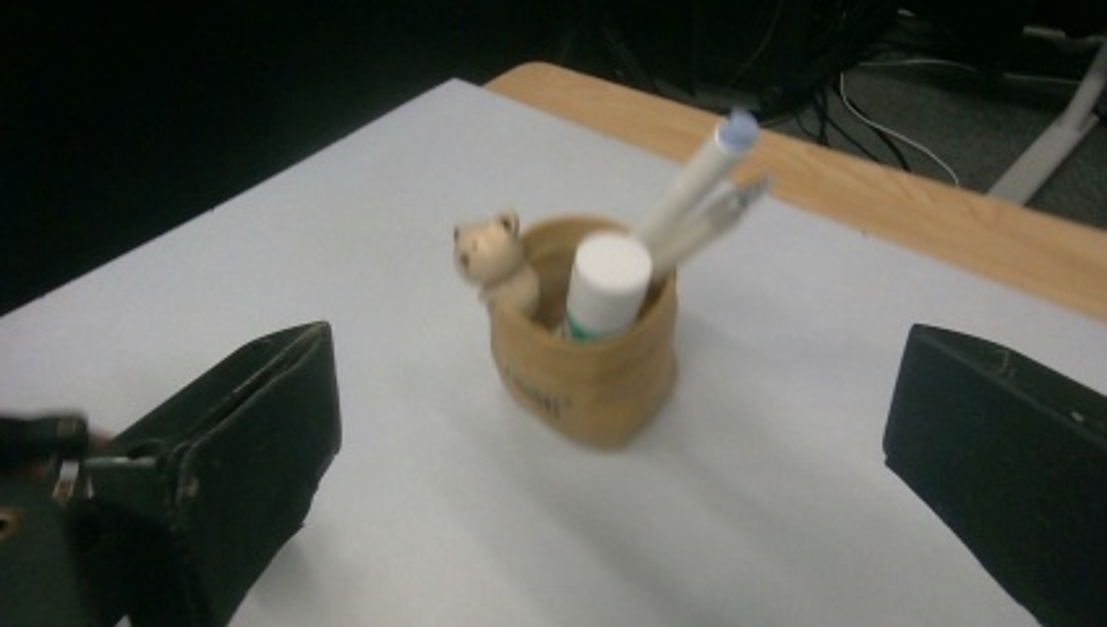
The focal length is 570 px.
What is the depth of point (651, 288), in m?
0.217
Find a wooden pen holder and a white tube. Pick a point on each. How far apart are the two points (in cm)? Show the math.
Wooden pen holder: at (583, 369), depth ≈ 20.9 cm
White tube: at (601, 286), depth ≈ 18.0 cm
Offset in the image plane ≈ 3.0 cm
Depth offset = 20.9 − 18.0 = 2.9 cm
Straight-line distance = √(offset in the image plane² + depth offset²) = √(3.0² + 2.9²) = 4.2 cm
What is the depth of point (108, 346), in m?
0.355
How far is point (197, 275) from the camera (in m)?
0.391
